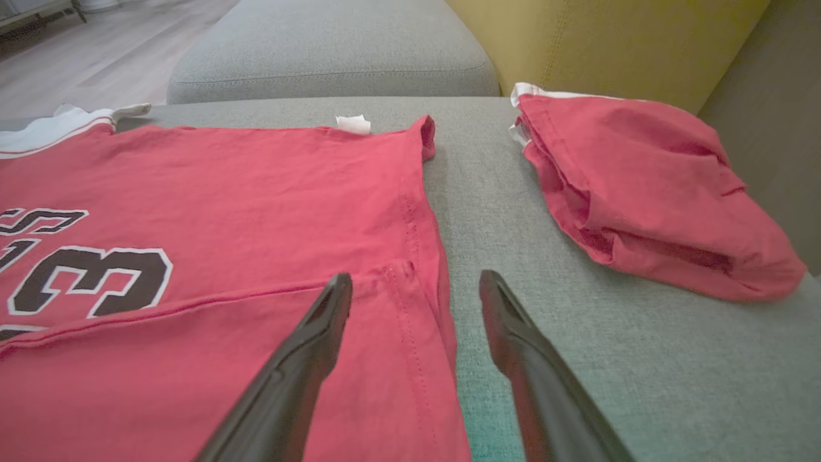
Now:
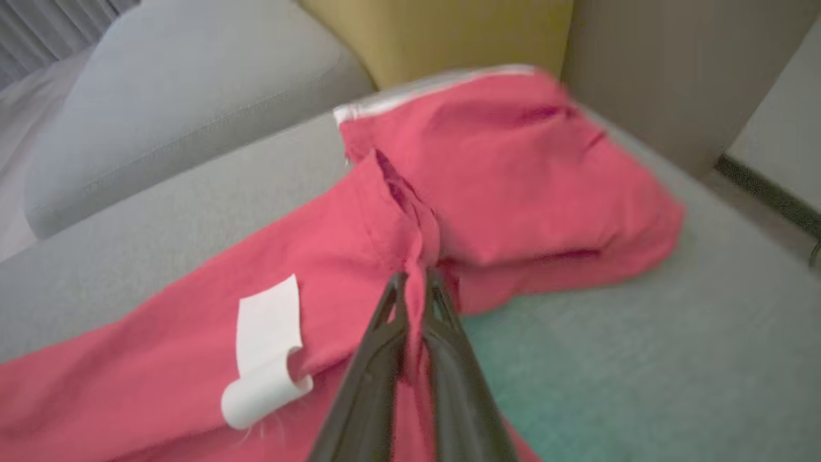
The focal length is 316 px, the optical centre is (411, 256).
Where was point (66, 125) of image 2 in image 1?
[229, 27]
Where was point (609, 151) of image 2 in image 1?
[747, 202]
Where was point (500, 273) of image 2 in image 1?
[646, 248]
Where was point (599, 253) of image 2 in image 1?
[731, 268]
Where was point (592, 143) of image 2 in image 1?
[733, 191]
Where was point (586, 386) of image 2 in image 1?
[699, 367]
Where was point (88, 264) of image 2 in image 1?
[251, 127]
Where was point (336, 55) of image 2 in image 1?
[482, 58]
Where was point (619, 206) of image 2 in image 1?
[757, 238]
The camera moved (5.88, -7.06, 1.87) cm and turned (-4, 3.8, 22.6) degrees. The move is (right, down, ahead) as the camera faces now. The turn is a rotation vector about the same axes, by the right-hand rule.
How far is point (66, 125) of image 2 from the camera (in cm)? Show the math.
In image 1: (229, 27)
Lens distortion: too large to triangulate
Depth by eye ≈ 48.1 cm
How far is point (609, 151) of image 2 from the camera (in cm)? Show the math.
In image 1: (747, 202)
Lens distortion: too large to triangulate
Depth by eye ≈ 20.4 cm
